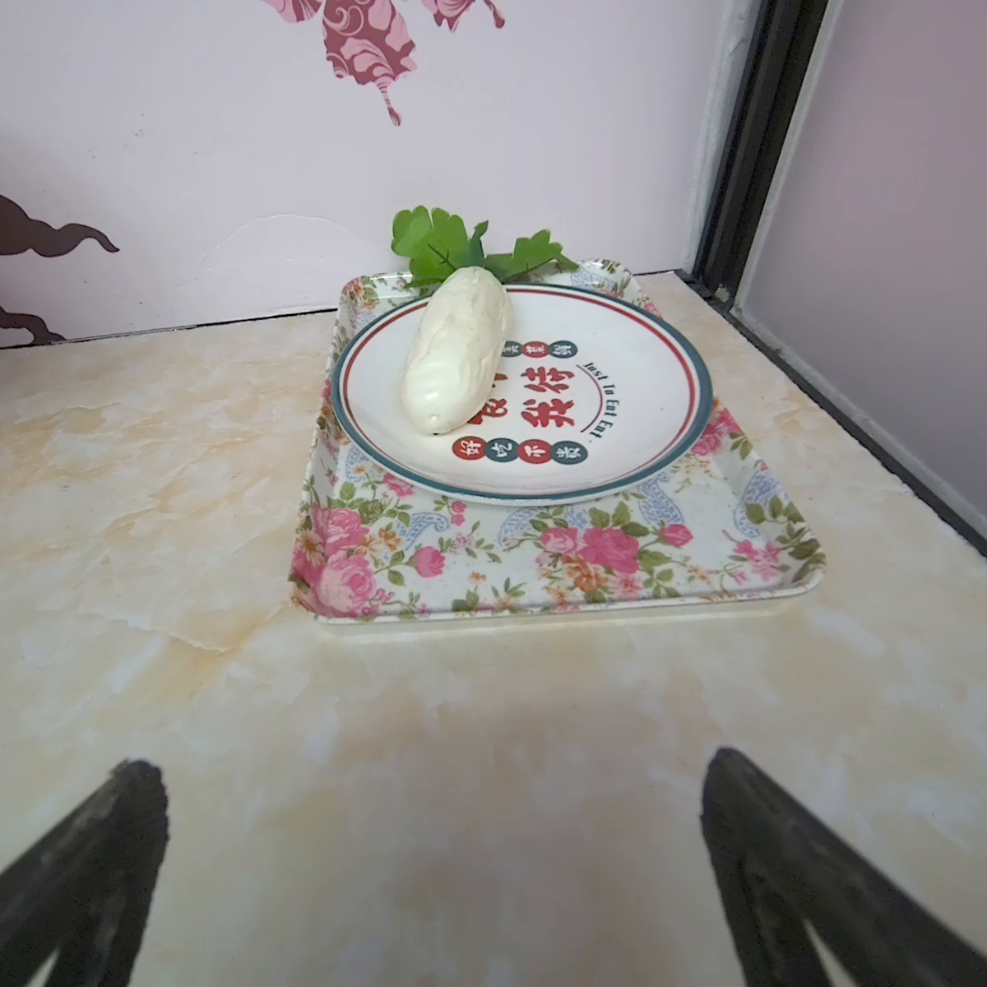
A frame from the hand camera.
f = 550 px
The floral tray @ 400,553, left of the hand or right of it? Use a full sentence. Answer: To line up with the floral tray @ 400,553, the gripper must shift left.
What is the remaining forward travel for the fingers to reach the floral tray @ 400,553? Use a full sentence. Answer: The gripper's remaining advance to be level with the floral tray @ 400,553 is 14.9 cm.
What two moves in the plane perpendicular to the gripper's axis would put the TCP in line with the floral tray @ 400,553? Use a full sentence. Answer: The alignment correction needed for the floral tray @ 400,553 in the gripper's frame is 1.7 cm left and 5.5 cm down.
